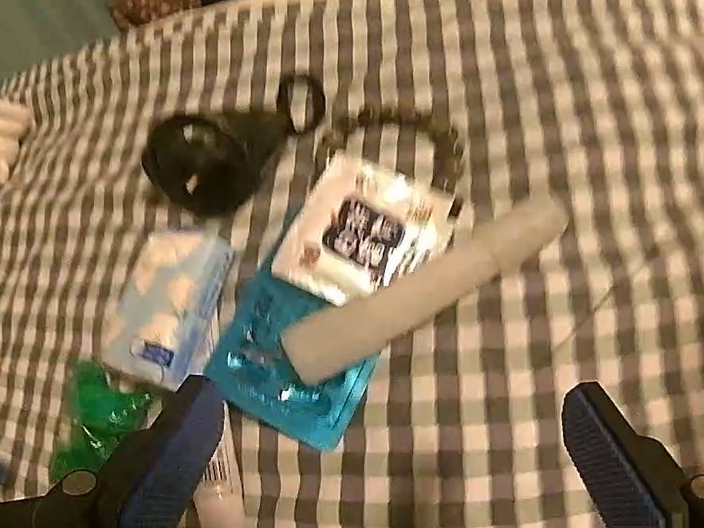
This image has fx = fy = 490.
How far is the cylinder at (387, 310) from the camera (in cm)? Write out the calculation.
Actual size ≈ 13.0 cm
Endpoints: (291, 363), (566, 213)
Size in the image = √((566 - 291)² + (363 - 213)²) = 313 px
Depth = focal length · actual size / size in the image = 490 · 13.0 / 313 = 20.4 cm
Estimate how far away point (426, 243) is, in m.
0.205
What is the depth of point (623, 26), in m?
0.246
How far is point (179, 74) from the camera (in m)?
0.301
